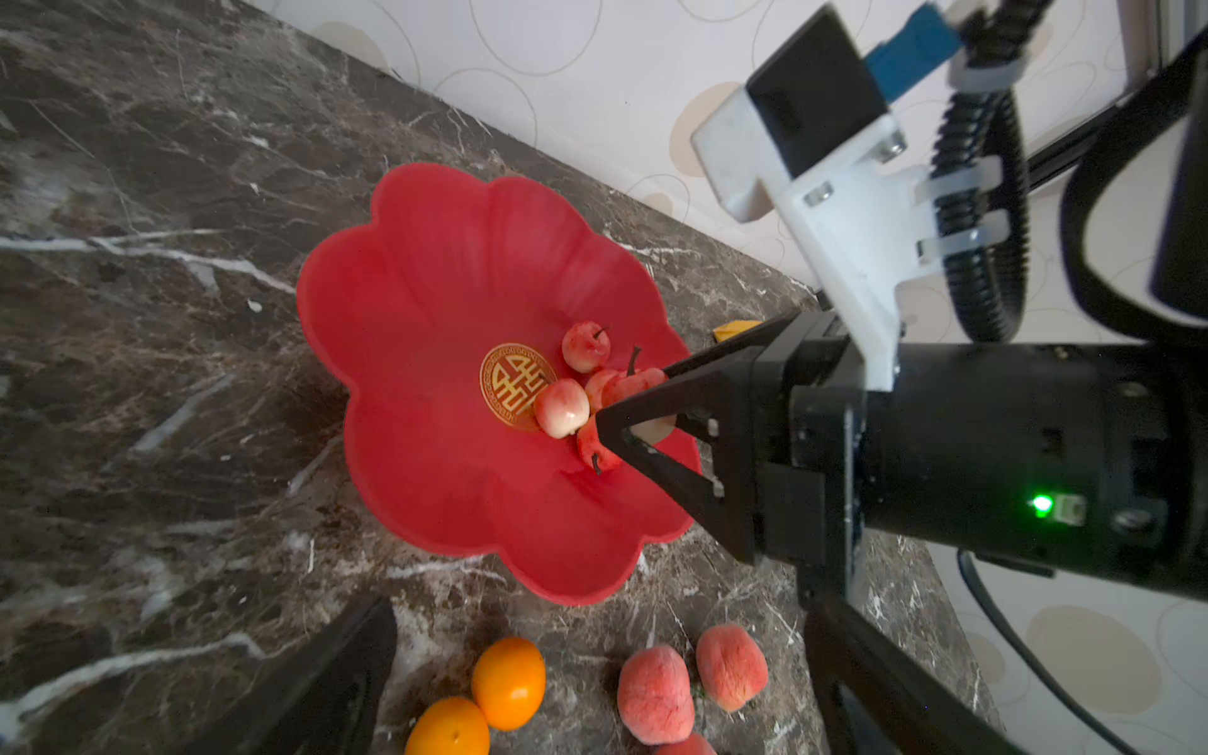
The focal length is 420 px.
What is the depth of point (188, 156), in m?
0.222
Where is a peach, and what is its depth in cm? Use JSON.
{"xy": [656, 706], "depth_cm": 21.5}
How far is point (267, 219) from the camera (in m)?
0.233
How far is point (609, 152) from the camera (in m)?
0.459
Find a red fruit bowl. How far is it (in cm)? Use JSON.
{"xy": [442, 297], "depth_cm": 27.0}
